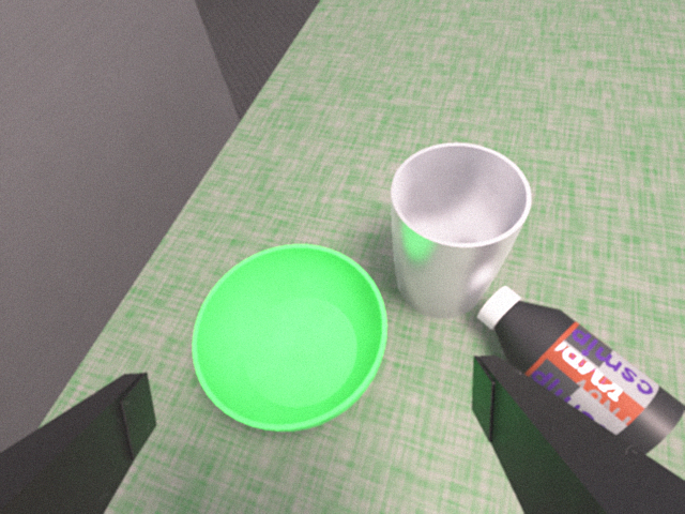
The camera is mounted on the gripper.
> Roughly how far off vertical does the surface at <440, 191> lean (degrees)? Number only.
2
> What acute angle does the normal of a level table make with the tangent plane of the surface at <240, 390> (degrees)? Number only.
37
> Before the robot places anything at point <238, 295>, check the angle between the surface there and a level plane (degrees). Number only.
69
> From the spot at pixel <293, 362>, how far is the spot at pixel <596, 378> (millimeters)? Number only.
197
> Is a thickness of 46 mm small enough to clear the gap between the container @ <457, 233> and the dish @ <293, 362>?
No.
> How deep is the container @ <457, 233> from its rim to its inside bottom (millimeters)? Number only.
105
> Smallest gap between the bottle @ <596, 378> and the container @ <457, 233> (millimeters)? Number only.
7
